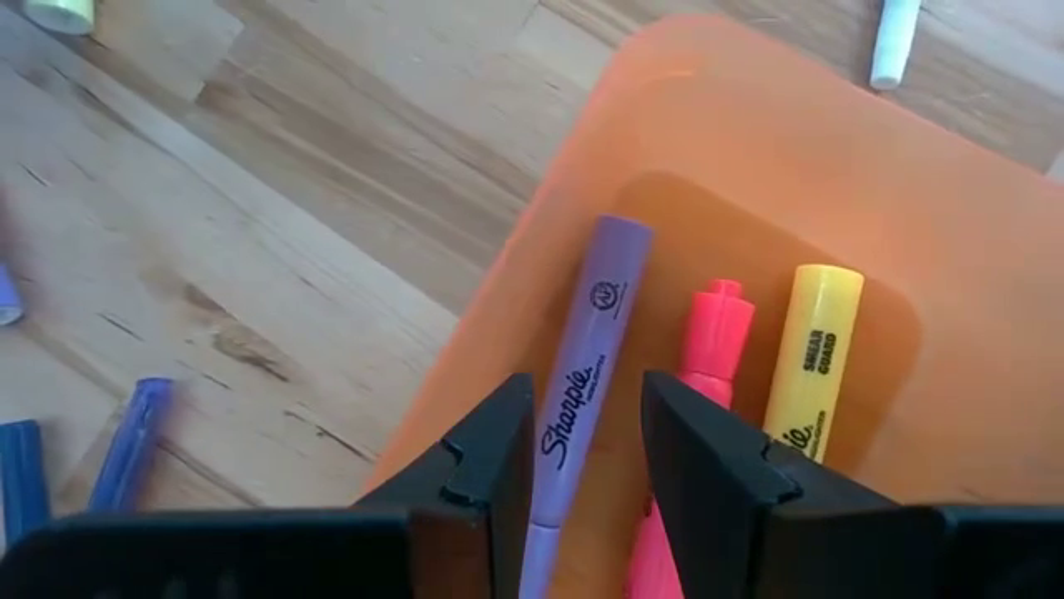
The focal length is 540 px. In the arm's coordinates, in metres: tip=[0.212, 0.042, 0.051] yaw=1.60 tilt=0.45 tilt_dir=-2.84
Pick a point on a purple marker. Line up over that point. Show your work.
Purple marker: at (581, 375)
Spot straight below the gripper: (601, 374)
Gap right in the image ≈ -0.006 m
Gap up in the image ≈ -0.001 m
Image right, in the arm's axes = (cos(yaw), sin(yaw)) = (cos(1.60), sin(1.60)) = (-0.029, 1.000)
Image up, in the arm's axes = (-sin(yaw), cos(yaw)) = (-1.000, -0.029)
Move = gap right · image right + gap up · image up = -0.006 · (-0.029, 1.000) + (-0.001) · (-1.000, -0.029) = (0.001, -0.006) m
Target = tip + move = (0.212, 0.042) + (0.001, -0.006) = (0.213, 0.036) m
Distance to move = √(0.001² + (-0.006)²) = 0.006 m
Lined up before the move (within 0.02 m)? 0.006 < 0.02, so yes
